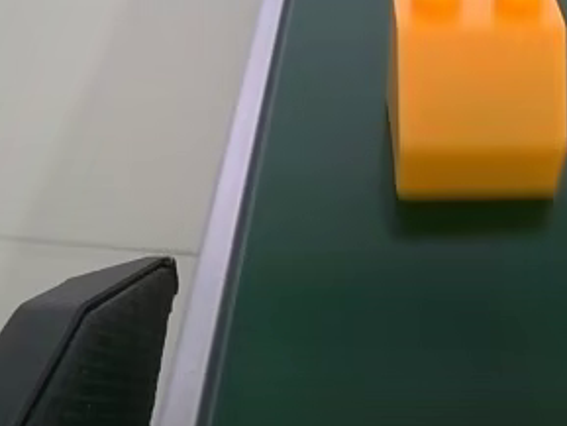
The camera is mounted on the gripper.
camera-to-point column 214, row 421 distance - 4.3 in.
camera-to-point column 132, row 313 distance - 3.5 in.
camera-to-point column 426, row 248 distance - 5.0 in.
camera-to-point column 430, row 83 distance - 5.2 in.
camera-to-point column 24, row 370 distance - 2.8 in.
